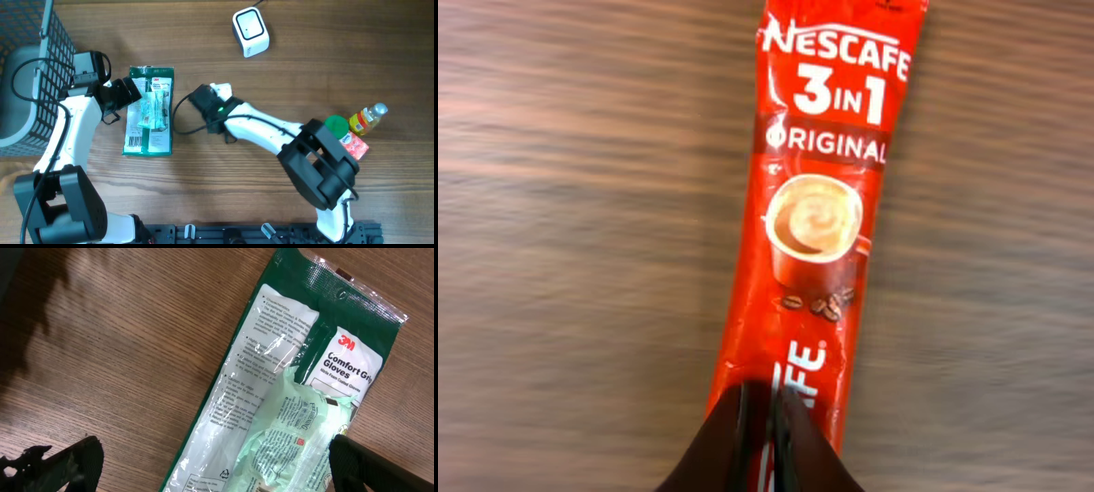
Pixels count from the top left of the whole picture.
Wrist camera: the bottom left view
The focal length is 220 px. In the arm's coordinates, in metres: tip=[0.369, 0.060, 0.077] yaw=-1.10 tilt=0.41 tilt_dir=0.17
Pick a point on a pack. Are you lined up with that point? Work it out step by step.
Pack: at (272, 350)
Where the gripper would land: (202, 404)
Gap right in the image: about 0.056 m
Gap up in the image: about 0.046 m
Image right, in the arm's axes = (cos(yaw), sin(yaw)) = (cos(-1.10), sin(-1.10)) = (0.454, -0.891)
Image up, in the arm's axes = (-sin(yaw), cos(yaw)) = (0.891, 0.454)
Move = gap right * image right + gap up * image up = 0.056 * (0.454, -0.891) + 0.046 * (0.891, 0.454) = (0.066, -0.029) m
Target = tip + move = (0.369, 0.060) + (0.066, -0.029) = (0.435, 0.031) m
Distance to move = sqrt(0.066^2 + (-0.029)^2) = 0.072 m
Lined up (within 0.02 m)? 0.072 >= 0.02, so no
